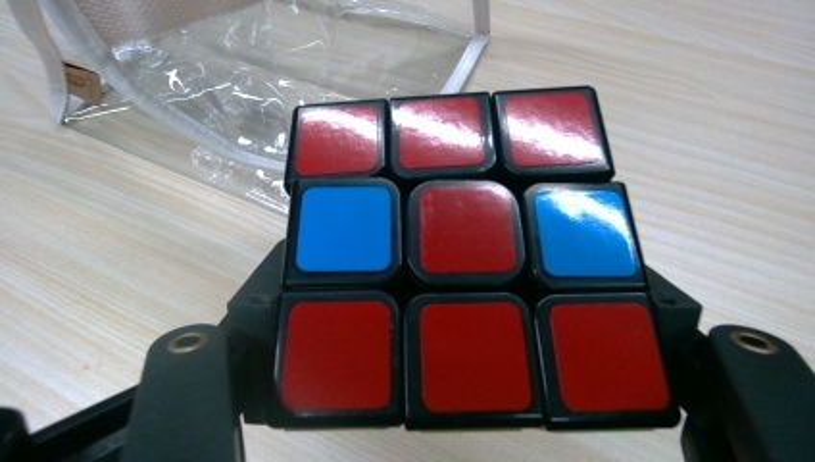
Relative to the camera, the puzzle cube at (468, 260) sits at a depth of 7.3 cm.
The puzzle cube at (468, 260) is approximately 6.4 cm in width.
